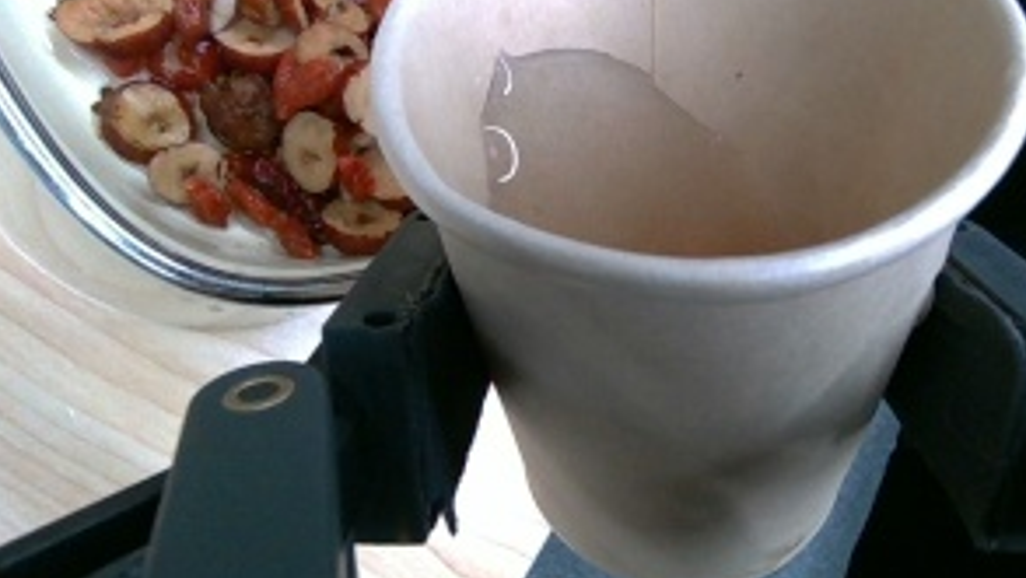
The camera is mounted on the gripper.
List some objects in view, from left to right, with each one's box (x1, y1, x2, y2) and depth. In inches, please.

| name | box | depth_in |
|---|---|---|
| dried red date slice | [95, 81, 196, 165] | 5.5 |
| dried red date slice | [147, 140, 224, 207] | 5.5 |
| dried red date slice | [214, 18, 298, 74] | 5.7 |
| dried red date slice | [280, 112, 336, 193] | 5.8 |
| dried red date slice | [322, 200, 403, 256] | 5.9 |

